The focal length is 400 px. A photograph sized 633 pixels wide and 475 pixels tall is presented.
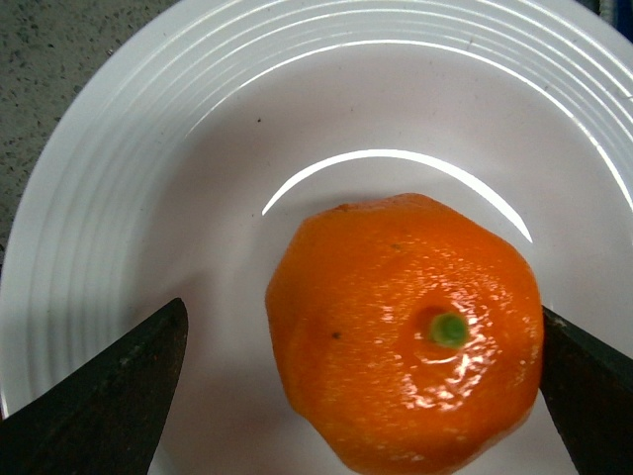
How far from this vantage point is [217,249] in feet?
0.430

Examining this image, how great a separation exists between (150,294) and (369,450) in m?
0.073

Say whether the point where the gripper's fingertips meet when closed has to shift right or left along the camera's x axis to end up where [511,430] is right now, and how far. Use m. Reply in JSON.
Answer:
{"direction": "right", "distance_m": 0.032}

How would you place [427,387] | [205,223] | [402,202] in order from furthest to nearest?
[205,223] → [402,202] → [427,387]

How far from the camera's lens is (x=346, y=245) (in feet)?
0.290

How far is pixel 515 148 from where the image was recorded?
135 mm

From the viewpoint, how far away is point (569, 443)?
0.281ft

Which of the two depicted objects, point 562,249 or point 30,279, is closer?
point 30,279

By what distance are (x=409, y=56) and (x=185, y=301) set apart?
0.106m

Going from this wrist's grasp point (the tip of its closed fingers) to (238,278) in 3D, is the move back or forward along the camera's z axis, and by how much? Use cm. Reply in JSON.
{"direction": "forward", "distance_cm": 3.3}

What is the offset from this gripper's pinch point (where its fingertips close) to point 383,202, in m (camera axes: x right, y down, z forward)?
(0.007, -0.029, 0.002)

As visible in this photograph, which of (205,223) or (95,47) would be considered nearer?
(205,223)

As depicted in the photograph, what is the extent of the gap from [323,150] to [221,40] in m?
0.047

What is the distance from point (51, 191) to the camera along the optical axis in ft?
0.340

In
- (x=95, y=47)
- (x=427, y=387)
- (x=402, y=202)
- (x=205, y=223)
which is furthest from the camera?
(x=95, y=47)

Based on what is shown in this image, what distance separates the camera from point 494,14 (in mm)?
122

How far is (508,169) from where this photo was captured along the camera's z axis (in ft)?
0.452

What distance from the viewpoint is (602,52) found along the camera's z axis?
0.123m

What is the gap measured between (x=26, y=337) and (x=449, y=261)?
0.105m

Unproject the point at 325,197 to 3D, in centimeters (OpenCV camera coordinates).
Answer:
(0.4, -1.7, 14.3)

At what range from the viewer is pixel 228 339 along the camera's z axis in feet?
0.434

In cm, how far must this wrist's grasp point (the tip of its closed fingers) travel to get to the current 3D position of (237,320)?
4.9

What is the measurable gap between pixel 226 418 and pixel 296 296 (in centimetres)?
5.8

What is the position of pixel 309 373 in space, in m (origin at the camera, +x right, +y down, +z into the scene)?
(-0.001, 0.028, 0.085)

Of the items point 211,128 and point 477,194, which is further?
point 477,194

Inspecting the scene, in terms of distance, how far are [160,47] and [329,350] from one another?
0.314 feet

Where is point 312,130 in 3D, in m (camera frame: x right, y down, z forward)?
(-0.001, -0.038, 0.133)
